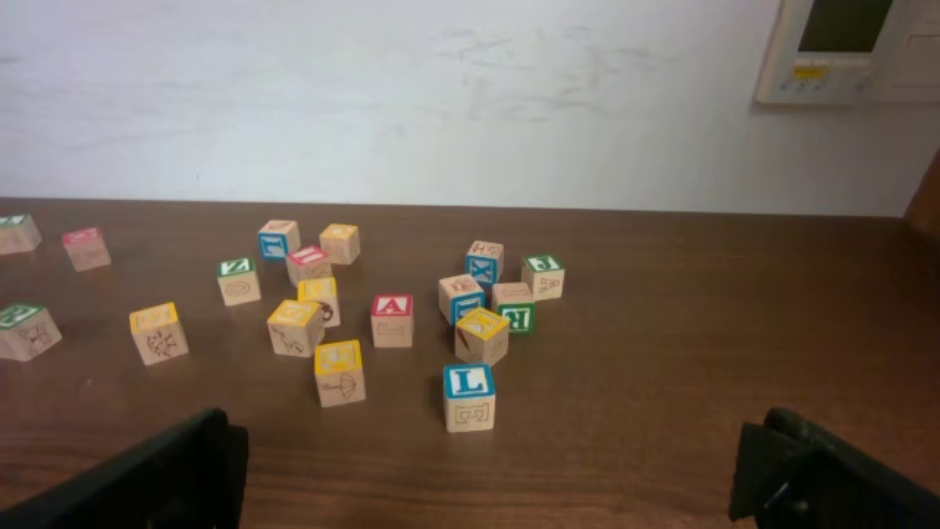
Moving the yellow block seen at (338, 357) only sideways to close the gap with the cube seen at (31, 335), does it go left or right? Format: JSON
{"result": "left"}
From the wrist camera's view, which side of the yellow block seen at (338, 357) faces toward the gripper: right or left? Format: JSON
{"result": "right"}
